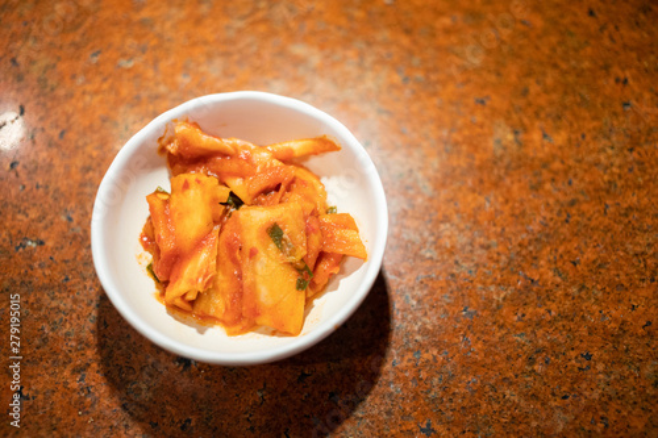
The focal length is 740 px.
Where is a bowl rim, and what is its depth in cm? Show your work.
Pixel: (233, 354)
Opposite edges: (91, 236), (386, 238)
Apparent size = √((386 − 91)² + (238 − 236)²) = 295 px
Actual size ≈ 11.0 cm
Depth = focal length × actual size ÷ apparent size = 740 × 11.0 ÷ 295 = 27.6 cm
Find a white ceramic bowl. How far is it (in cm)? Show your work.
Pixel: (154, 172)
Opposite edges: (96, 267), (378, 180)
Apparent size = √((378 − 96)² + (267 − 180)²) = 295 px
Actual size ≈ 11.8 cm
Depth = focal length × actual size ÷ apparent size = 740 × 11.8 ÷ 295 = 29.6 cm
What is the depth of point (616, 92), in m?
0.387
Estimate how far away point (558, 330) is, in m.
0.340
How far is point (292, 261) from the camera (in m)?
0.279
